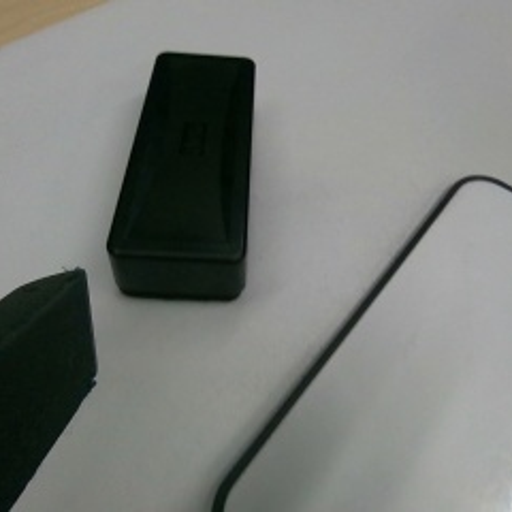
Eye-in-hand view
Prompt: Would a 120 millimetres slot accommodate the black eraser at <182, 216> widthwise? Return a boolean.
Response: true

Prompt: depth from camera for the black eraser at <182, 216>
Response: It's about 17.6 centimetres away.

